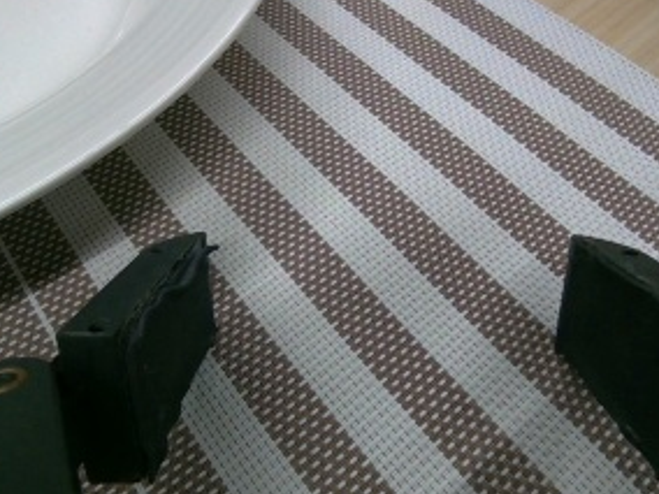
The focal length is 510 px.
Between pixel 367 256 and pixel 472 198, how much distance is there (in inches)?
1.16

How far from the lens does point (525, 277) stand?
4.27 inches

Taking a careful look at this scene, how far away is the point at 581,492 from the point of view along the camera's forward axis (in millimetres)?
88

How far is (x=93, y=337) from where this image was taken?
2.36 inches

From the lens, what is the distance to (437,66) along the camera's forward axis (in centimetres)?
14.1

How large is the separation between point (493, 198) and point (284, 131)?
2.17 inches

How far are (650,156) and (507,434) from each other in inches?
3.19

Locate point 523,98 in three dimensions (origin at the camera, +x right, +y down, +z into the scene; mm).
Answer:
(52, -40, 134)

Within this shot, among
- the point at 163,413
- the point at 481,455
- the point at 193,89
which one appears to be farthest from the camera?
the point at 193,89

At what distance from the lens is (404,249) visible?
112mm

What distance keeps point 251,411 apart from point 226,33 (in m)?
0.07

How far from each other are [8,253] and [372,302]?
0.271 ft

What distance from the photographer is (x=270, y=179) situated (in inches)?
4.84

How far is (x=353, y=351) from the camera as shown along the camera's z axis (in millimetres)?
102

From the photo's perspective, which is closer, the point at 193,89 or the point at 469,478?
the point at 469,478

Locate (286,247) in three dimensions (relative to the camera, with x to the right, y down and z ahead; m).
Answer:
(-0.010, 0.000, 0.114)

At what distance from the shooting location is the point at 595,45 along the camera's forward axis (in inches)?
5.67

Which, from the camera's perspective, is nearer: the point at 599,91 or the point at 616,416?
the point at 616,416

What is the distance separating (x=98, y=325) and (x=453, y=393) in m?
0.07

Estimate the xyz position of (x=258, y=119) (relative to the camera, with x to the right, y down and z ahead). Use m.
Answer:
(-0.018, -0.034, 0.133)

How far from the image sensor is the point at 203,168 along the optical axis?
125 mm

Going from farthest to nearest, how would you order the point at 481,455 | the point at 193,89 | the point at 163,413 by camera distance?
1. the point at 193,89
2. the point at 481,455
3. the point at 163,413

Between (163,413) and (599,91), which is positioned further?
(599,91)
